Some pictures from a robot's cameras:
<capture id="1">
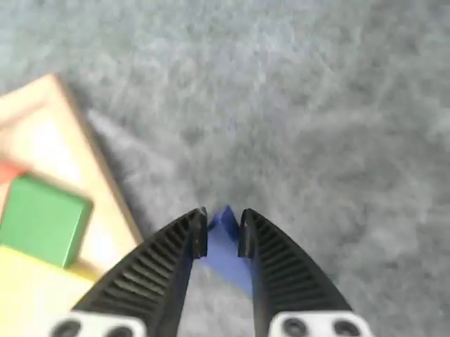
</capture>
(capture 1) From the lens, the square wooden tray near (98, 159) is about 15.0 cm away.
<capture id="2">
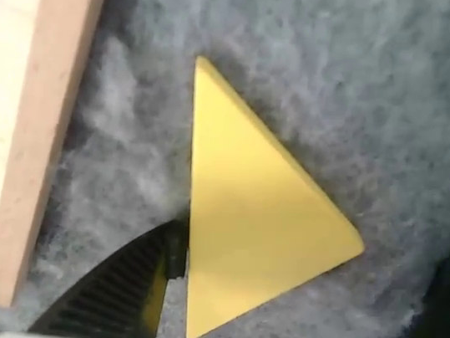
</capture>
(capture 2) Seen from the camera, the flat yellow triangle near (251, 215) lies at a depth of 10.4 cm.
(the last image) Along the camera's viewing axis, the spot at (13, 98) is 9.2 cm out.
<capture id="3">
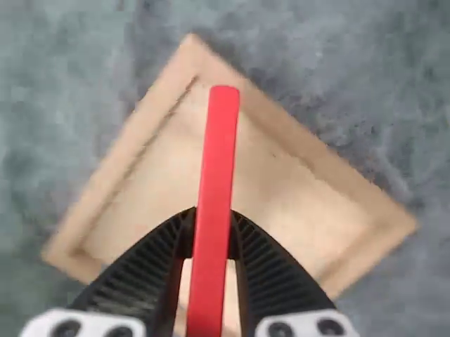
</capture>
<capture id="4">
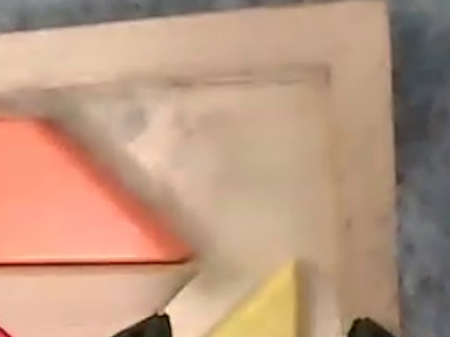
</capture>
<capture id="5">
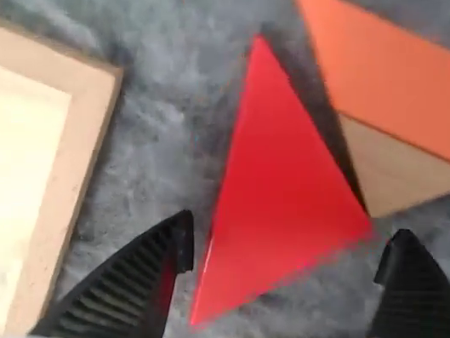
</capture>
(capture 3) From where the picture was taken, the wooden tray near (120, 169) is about 14.0 cm away.
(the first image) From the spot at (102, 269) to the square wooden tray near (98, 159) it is 5.7 cm.
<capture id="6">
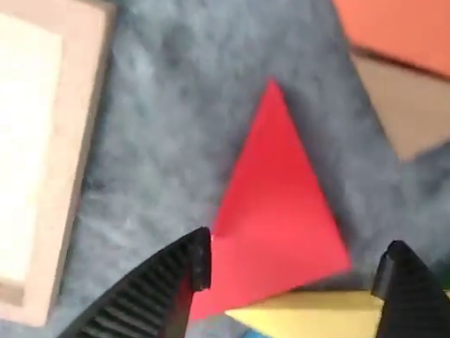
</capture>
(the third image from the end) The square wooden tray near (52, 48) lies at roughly 13.1 cm from the camera.
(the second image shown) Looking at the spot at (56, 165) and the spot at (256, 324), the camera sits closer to the spot at (56, 165).
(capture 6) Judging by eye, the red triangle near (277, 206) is 12.2 cm from the camera.
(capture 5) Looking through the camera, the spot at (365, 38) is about 10.0 cm away.
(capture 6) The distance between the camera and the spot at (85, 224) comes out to 14.0 cm.
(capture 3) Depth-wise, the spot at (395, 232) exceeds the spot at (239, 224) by 2.8 cm.
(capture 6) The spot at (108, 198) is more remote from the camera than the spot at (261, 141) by 2.2 cm.
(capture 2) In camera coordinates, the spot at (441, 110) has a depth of 9.6 cm.
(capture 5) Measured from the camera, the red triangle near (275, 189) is 10.8 cm away.
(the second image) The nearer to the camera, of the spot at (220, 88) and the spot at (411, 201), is the spot at (220, 88).
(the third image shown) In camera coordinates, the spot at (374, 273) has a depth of 16.2 cm.
